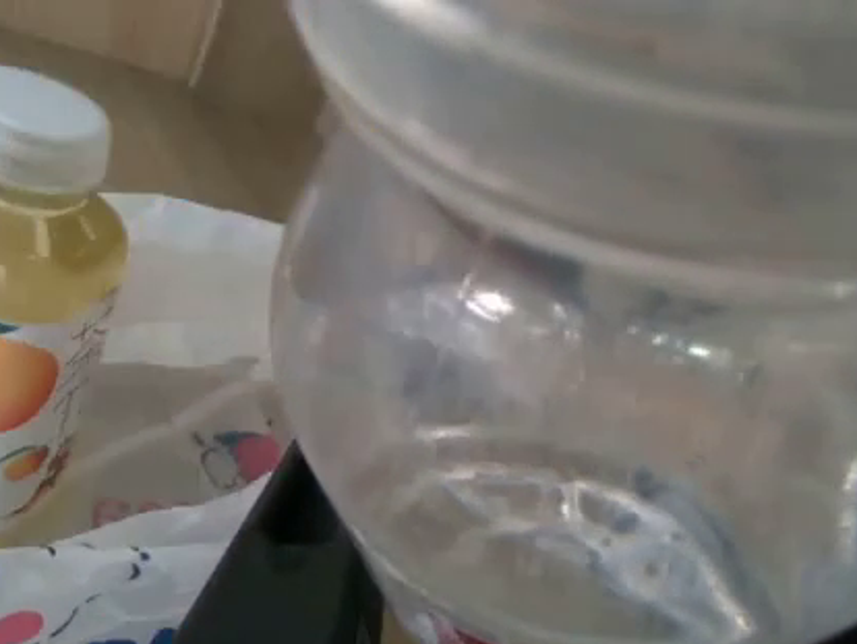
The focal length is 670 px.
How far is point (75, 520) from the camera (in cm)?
28.6
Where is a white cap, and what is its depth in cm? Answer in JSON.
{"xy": [27, 133], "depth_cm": 18.0}
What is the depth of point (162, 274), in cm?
29.4
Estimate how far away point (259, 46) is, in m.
0.710
